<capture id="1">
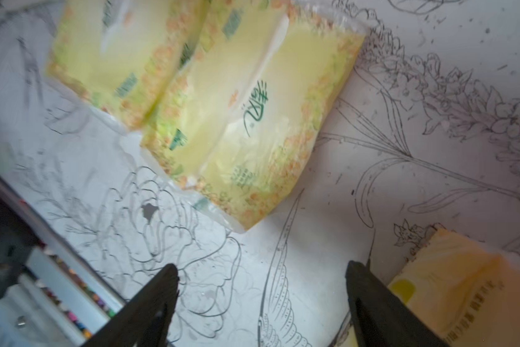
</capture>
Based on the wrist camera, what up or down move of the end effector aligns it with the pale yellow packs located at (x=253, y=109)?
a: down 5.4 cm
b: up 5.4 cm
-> b
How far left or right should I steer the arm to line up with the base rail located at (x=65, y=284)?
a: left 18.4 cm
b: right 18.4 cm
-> a
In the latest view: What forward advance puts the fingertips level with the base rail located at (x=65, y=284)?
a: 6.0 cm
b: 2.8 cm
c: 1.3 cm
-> a
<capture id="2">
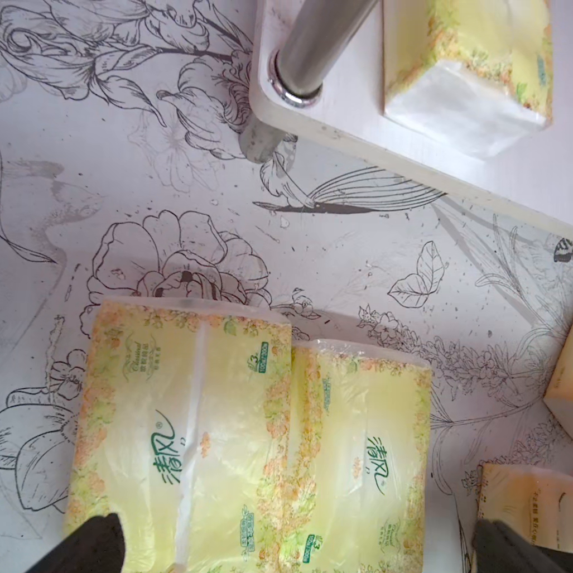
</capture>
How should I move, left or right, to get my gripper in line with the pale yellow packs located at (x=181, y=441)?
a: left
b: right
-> a
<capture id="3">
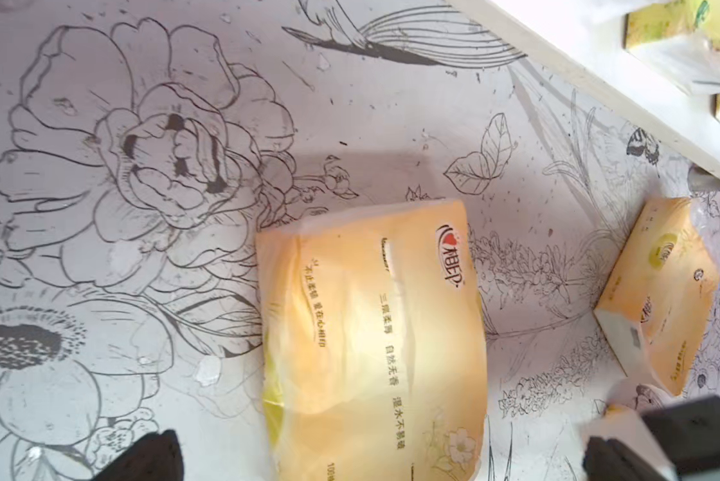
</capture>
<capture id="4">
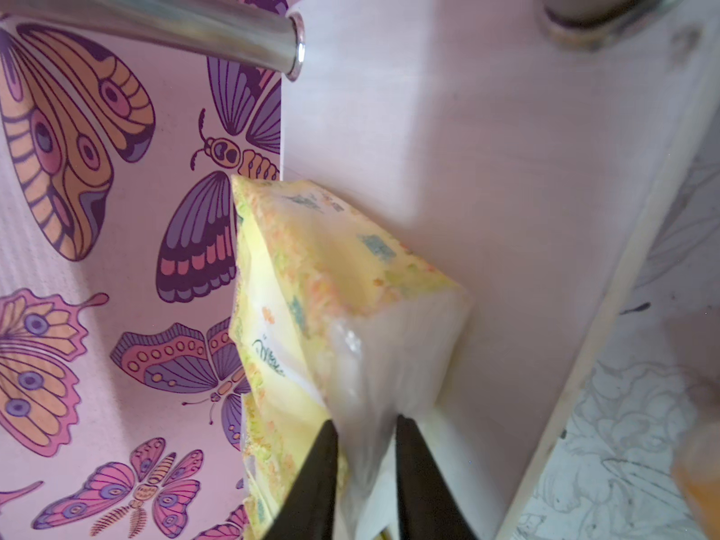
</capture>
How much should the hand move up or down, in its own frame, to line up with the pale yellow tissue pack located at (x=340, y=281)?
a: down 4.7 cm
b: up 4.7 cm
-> b
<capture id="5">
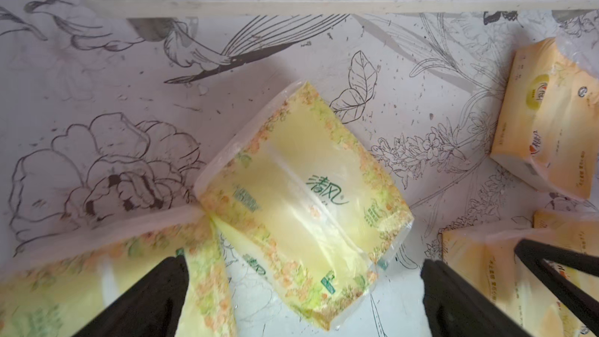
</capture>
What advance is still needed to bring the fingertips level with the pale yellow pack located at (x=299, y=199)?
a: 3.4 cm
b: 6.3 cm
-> b
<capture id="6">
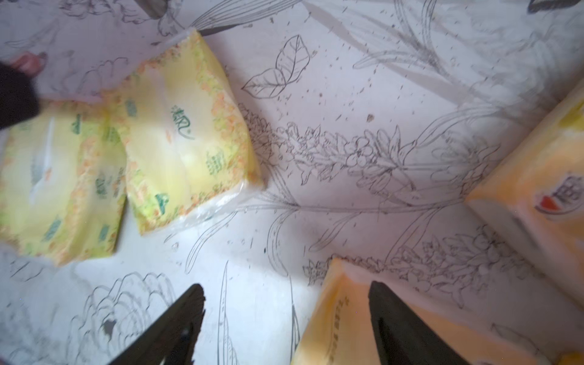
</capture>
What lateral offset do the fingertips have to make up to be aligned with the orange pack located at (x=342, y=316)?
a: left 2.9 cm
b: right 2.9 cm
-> b
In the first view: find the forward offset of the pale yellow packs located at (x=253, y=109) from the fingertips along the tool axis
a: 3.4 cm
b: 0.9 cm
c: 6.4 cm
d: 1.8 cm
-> c
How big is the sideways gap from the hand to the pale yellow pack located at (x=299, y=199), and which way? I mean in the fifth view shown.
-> left 0.4 cm
